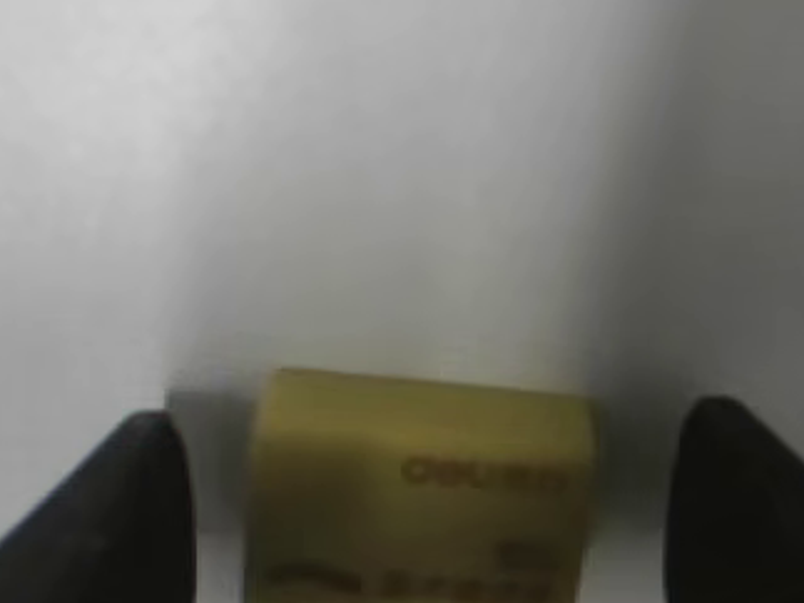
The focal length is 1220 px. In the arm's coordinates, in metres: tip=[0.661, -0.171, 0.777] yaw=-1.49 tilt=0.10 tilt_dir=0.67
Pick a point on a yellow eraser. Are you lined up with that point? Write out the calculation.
Yellow eraser: pixel (421, 502)
Where the gripper would land: (434, 498)
Offset right in the picture ≈ 0.000 m
Offset up in the picture ≈ 0.007 m
Picture right, in the arm's axes = (cos(yaw), sin(yaw)) = (cos(-1.49), sin(-1.49)) = (0.081, -0.997)
Picture up, in the arm's axes = (-sin(yaw), cos(yaw)) = (0.997, 0.081)
Move = offset right * picture right + offset up * picture up = 0.000 * (0.081, -0.997) + 0.007 * (0.997, 0.081) = (0.007, 0.001) m
Target = tip + move = (0.661, -0.171) + (0.007, 0.001) = (0.668, -0.170) m
Length of the move = sqrt(0.007^2 + 0.001^2) = 0.007 m
Lined up (within 0.02 m)? 0.007 < 0.02, so yes
